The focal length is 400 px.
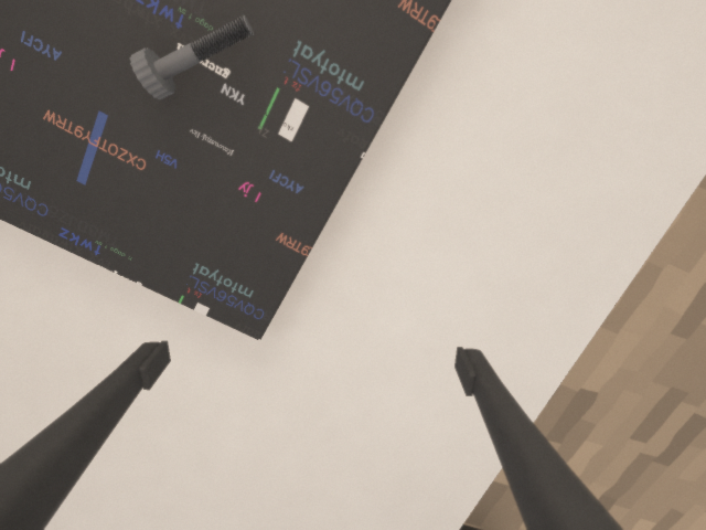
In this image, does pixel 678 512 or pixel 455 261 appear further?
pixel 678 512

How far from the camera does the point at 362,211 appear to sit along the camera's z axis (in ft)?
0.540

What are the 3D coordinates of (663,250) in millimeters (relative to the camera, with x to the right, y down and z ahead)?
(716, -34, 932)

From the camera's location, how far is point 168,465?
0.704 ft

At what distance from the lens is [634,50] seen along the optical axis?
0.144 meters

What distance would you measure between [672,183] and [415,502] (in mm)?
199

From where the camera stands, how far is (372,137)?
0.145m

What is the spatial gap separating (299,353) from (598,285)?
137mm

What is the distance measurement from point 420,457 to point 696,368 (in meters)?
1.210

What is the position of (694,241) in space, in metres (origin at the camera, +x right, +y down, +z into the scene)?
(0.781, -0.054, 0.924)

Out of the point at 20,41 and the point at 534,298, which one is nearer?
the point at 20,41

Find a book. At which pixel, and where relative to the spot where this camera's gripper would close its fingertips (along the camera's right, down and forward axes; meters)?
(205,151), offset (-0.041, -0.067, 0.025)

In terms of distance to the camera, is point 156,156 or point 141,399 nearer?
point 156,156

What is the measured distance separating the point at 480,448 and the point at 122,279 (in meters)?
0.192

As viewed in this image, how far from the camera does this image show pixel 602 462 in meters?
1.167

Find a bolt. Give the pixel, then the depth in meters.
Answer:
[184, 57], 0.126 meters

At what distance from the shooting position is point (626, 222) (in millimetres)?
167

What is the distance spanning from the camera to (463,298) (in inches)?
7.05

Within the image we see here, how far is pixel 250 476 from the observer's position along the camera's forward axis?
21.7 centimetres
